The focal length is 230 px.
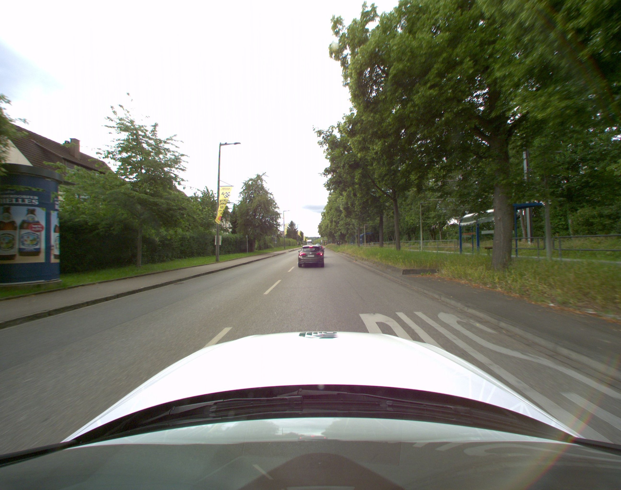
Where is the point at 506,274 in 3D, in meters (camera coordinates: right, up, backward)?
(5.64, -0.89, -6.85)

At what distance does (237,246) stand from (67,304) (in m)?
29.7

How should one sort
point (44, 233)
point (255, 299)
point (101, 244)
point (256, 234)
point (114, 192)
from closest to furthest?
1. point (255, 299)
2. point (44, 233)
3. point (114, 192)
4. point (101, 244)
5. point (256, 234)

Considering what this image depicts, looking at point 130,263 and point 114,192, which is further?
point 130,263

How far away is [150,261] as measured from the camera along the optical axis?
695 inches

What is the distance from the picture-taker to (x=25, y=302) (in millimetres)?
6545

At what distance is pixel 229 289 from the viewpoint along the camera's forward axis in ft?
28.5

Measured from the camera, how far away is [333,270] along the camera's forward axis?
45.3 feet

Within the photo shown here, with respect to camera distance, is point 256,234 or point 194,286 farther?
point 256,234

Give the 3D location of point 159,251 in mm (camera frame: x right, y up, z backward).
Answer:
(-12335, -619, -18446)

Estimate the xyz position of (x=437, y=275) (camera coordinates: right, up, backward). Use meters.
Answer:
(5.14, -1.30, -9.71)

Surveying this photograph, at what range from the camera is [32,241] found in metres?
7.73

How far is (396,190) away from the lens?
47.0 feet

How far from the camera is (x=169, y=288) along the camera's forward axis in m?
9.41

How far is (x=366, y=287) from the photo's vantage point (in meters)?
8.17

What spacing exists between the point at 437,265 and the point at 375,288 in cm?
450

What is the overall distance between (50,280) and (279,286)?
312 inches

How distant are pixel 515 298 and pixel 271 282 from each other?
7.99 metres

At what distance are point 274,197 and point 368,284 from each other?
101ft

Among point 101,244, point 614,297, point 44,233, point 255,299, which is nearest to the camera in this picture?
point 614,297

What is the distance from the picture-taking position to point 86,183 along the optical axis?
11697mm

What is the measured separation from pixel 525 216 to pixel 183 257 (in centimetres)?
3493

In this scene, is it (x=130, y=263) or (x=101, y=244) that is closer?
(x=101, y=244)
